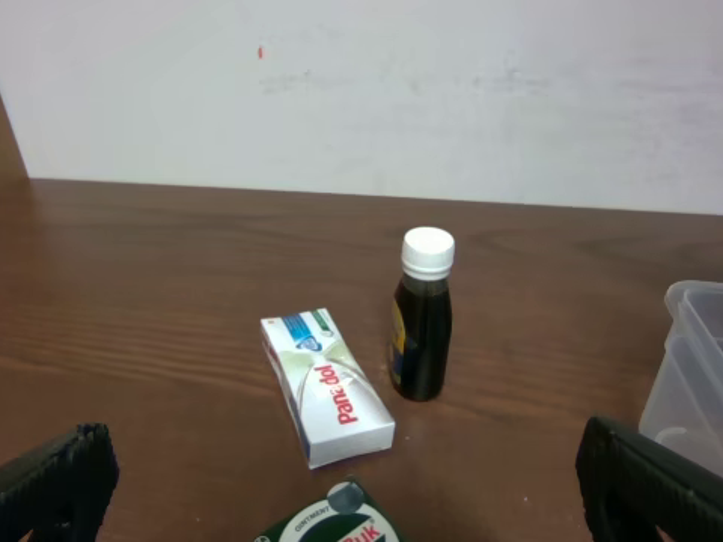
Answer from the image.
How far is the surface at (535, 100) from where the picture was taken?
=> approximately 0.523 m
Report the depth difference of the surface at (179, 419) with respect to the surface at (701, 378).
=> approximately 0.068 m
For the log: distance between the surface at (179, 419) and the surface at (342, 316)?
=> approximately 0.151 m
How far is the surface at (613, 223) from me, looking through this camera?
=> approximately 0.564 m
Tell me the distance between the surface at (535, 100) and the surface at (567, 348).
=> approximately 0.280 m
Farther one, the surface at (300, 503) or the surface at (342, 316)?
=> the surface at (342, 316)
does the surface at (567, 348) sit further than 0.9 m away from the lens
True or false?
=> false
